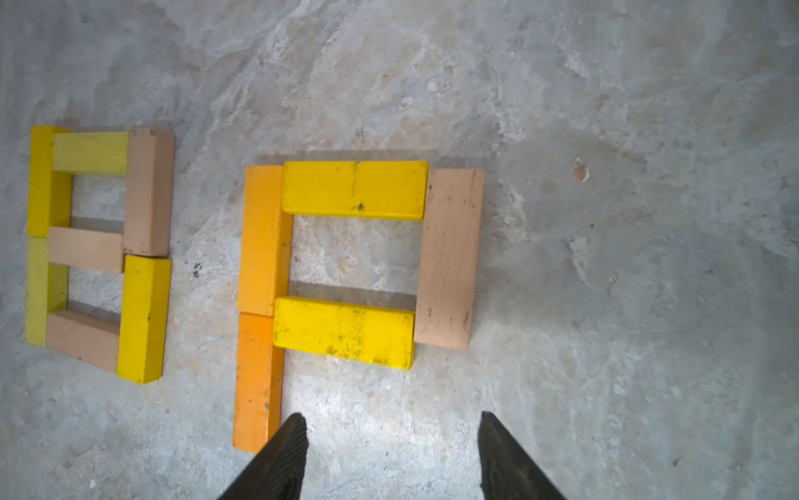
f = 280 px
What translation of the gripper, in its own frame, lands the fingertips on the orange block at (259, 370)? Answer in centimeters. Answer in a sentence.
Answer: In gripper coordinates, the offset from the fingertips to the orange block at (259, 370) is 8.7 centimetres to the left, 5.5 centimetres down and 7.6 centimetres forward.
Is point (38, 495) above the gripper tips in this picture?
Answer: Nope.
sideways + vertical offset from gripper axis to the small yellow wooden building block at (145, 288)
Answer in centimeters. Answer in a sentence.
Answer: To center the small yellow wooden building block at (145, 288) on the tool axis, the gripper moves 18.8 centimetres to the left and 2.3 centimetres down.
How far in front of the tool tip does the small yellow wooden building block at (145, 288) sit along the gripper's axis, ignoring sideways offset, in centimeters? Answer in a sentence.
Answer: Counting only the direction the gripper points, the small yellow wooden building block at (145, 288) is ahead of the jaw tips by 12.1 centimetres.
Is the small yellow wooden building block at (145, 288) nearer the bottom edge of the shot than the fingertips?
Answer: Nope.
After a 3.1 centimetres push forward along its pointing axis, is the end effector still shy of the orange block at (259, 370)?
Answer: Yep
